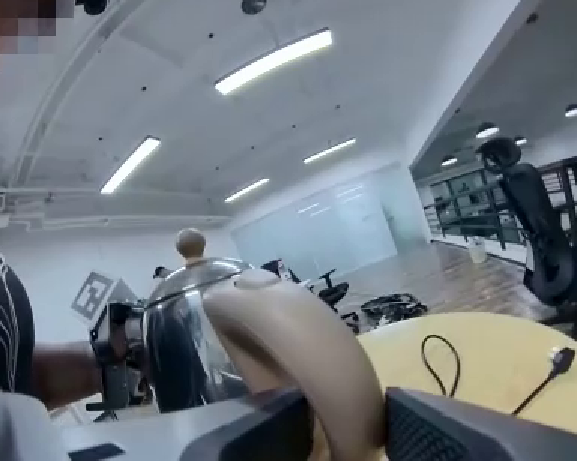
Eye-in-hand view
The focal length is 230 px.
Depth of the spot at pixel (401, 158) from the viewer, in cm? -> 508.2
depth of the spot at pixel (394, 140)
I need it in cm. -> 510.4
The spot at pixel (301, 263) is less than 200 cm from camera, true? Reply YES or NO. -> NO
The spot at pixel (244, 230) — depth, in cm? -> 620.8
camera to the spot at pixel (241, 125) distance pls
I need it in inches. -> 167.2
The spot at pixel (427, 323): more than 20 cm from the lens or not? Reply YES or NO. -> YES
